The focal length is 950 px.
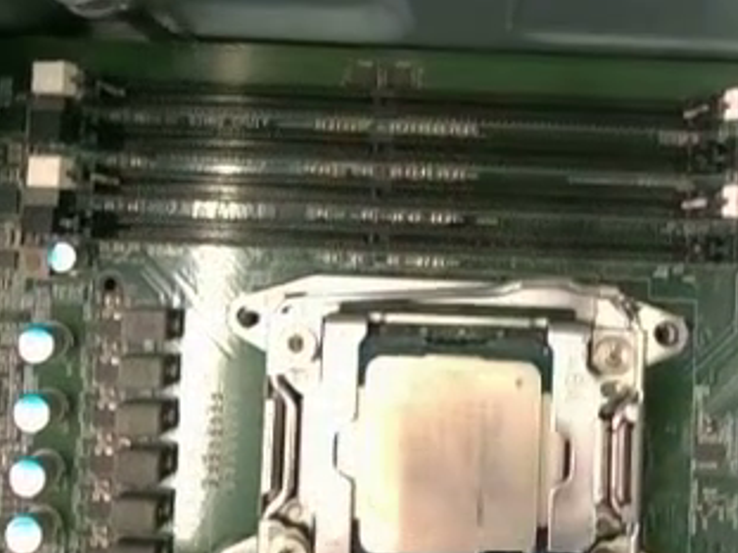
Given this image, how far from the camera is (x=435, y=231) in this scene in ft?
0.69

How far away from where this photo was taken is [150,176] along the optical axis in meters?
0.22

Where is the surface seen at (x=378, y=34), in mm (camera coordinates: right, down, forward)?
(2, -55, 212)

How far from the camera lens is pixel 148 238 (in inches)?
8.59

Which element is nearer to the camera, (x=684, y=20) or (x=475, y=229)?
(x=684, y=20)

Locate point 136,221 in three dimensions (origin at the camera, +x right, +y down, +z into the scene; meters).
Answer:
(-0.052, -0.012, 0.218)

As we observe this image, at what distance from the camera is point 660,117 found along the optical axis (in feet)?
0.67

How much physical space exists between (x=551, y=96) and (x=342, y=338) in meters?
0.07

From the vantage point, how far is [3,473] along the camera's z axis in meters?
0.22

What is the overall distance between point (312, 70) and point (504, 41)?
44mm

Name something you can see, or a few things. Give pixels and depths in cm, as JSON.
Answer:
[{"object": "silver cpu cover", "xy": [338, 357], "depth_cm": 20.8}]

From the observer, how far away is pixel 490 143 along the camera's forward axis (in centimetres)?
21.1

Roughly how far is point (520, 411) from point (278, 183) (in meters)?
0.07

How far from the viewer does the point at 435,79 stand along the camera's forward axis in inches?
8.37

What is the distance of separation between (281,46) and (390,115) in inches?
1.17

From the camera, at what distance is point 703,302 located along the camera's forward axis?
20.7cm

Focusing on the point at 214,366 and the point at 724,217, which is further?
the point at 214,366
